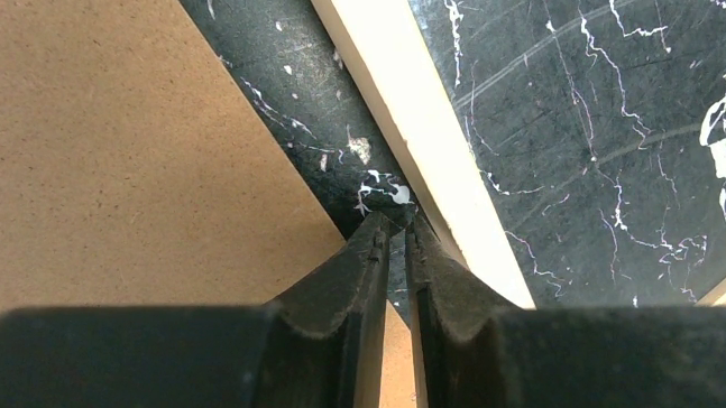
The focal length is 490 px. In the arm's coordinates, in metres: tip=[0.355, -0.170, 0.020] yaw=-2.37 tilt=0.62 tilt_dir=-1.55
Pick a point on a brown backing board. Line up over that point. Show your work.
Brown backing board: at (125, 197)
Spot straight below the gripper: (391, 218)
Error right in the picture ≈ -0.068 m
Error up in the picture ≈ 0.026 m
Picture right, in the arm's axes = (cos(yaw), sin(yaw)) = (cos(-2.37), sin(-2.37)) = (-0.717, -0.697)
Picture up, in the arm's axes = (-sin(yaw), cos(yaw)) = (0.697, -0.717)
Move = error right · picture right + error up · picture up = -0.068 · (-0.717, -0.697) + 0.026 · (0.697, -0.717) = (0.067, 0.029) m
Target = tip + move = (0.355, -0.170) + (0.067, 0.029) = (0.422, -0.141) m
Length of the move = √(0.067² + 0.029²) = 0.073 m
Lined up before the move (within 0.02 m)? 0.073 ≥ 0.02, so no
